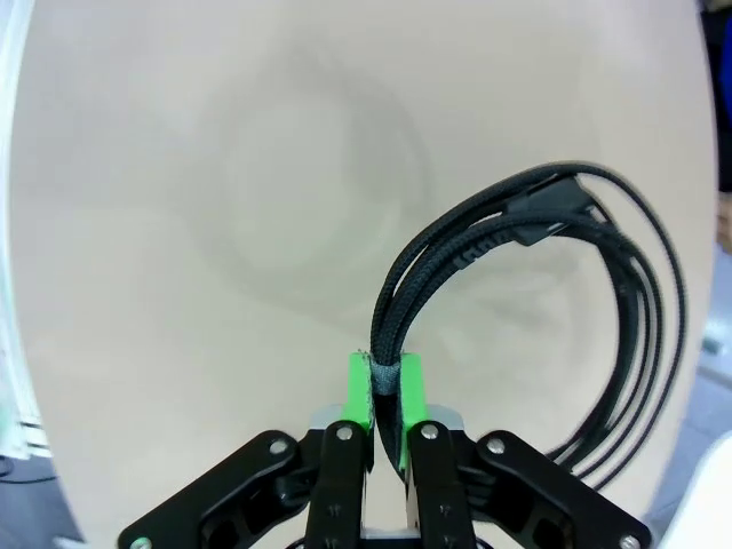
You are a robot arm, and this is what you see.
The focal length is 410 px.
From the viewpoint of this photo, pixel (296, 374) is 0.251 metres away.
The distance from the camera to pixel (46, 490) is 0.978 metres.
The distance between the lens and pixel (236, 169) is 0.222 metres.
